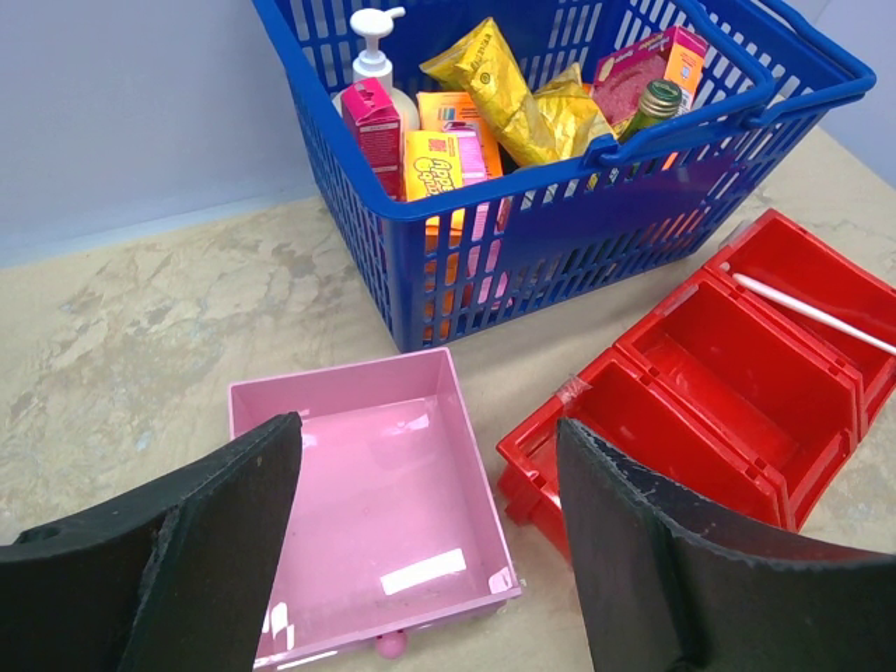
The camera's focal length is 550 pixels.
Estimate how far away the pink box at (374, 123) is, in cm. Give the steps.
Physical span ~ 6.7 cm
Opposite edges: (352, 83), (401, 170)
Span in pixels = sqrt((401 - 352)**2 + (170 - 83)**2) = 100 px
Distance from the camera = focal length * physical span / span in pixels = 550 * 6.7 / 100 = 36.9 cm
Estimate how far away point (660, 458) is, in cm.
40.6
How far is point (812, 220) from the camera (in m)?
0.615
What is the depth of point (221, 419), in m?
0.415
